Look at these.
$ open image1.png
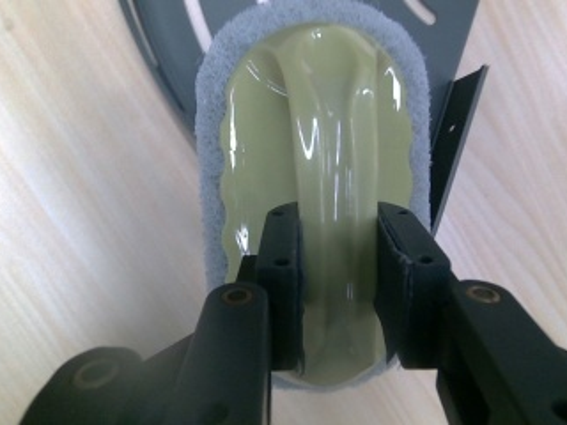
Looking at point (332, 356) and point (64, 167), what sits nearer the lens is point (332, 356).
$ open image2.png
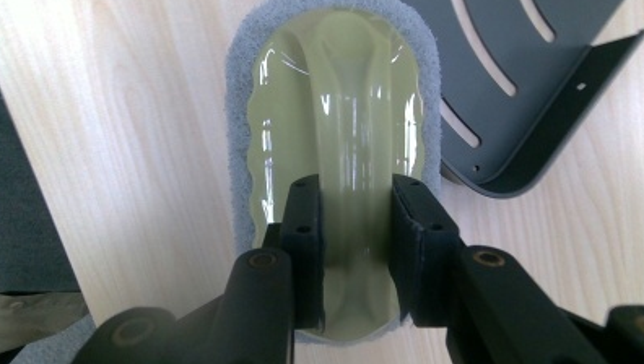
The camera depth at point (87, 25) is 20.6 cm.
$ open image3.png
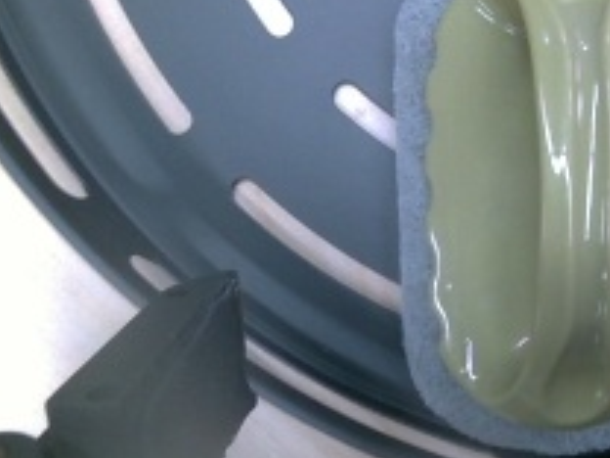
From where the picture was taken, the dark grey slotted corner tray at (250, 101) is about 19.2 cm away.
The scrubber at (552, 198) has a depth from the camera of 13.1 cm.
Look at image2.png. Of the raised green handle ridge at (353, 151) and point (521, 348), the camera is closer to point (521, 348).
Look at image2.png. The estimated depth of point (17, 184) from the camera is 30.4 cm.
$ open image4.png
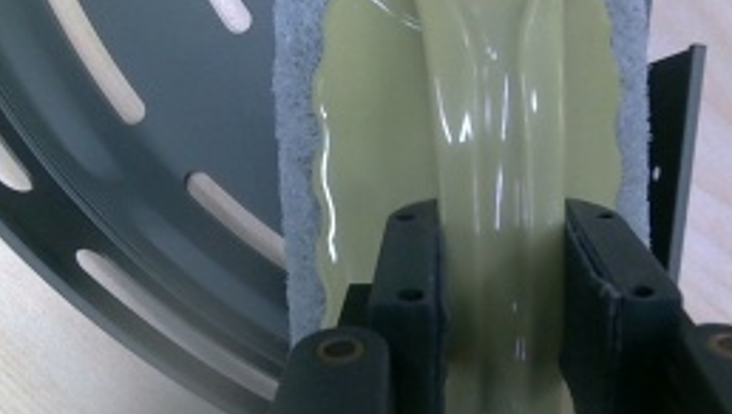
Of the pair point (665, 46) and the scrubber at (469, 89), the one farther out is point (665, 46).
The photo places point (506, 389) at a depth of 9.3 cm.
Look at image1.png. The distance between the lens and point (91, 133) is 22.9 cm.
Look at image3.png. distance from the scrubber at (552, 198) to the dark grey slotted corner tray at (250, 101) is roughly 9.6 cm
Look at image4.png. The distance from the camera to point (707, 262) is 18.4 cm.
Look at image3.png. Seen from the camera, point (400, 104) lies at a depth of 16.2 cm.
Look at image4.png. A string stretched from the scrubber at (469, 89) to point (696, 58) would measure 8.3 cm.
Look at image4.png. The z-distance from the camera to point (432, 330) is 7.5 cm.
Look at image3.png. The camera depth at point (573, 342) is 12.5 cm.
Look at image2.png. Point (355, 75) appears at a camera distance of 9.1 cm.
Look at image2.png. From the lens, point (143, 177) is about 22.5 cm away.
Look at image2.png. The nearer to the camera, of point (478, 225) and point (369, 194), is point (369, 194).
